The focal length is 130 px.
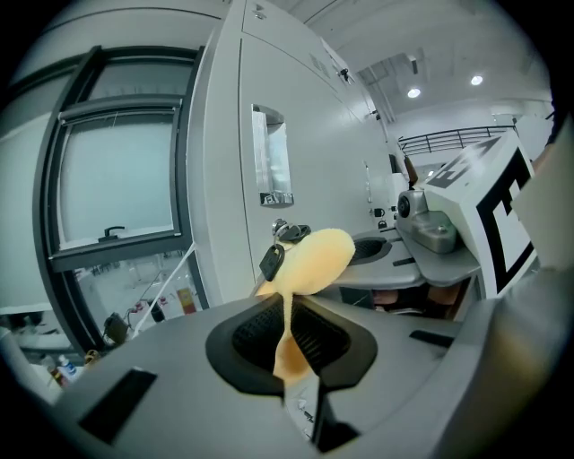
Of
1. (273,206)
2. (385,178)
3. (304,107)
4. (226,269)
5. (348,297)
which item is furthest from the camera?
(385,178)

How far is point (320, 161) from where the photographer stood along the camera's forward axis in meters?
0.180

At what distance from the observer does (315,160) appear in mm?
172

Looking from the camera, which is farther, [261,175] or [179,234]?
[179,234]

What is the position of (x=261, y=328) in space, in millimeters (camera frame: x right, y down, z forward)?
(-16, 65, 74)

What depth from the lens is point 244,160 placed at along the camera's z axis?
10.9cm

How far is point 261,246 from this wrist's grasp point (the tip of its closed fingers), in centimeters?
4.8

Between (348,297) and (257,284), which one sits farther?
(257,284)

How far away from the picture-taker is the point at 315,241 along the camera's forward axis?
9.7 cm

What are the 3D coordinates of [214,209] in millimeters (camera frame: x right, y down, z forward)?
(-54, -13, 96)

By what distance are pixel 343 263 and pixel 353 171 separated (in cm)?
24.7

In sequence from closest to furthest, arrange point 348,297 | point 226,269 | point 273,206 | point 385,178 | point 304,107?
point 348,297 → point 226,269 → point 273,206 → point 304,107 → point 385,178

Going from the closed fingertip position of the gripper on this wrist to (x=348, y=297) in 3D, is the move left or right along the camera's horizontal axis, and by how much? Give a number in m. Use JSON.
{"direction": "right", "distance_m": 0.030}

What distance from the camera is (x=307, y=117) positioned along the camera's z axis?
16.4cm

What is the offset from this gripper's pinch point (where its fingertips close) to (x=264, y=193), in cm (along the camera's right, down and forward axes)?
(-2.9, -8.4, 1.2)

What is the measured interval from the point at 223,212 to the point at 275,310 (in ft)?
0.273

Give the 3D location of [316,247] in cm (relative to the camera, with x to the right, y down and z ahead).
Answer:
(2.1, 1.5, 9.2)

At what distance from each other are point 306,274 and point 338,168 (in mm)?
193

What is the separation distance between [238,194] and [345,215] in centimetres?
18.7

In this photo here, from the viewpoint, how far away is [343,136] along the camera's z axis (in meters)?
0.237

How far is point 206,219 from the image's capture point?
9.3 cm

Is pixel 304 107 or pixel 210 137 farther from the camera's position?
pixel 304 107

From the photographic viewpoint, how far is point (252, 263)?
11.5 cm

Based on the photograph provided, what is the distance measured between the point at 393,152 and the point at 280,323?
189.1 cm

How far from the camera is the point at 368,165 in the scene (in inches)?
12.86

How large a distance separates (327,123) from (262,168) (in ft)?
0.577

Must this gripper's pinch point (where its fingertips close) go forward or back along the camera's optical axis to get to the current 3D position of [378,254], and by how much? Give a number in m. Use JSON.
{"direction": "back", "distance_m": 0.025}
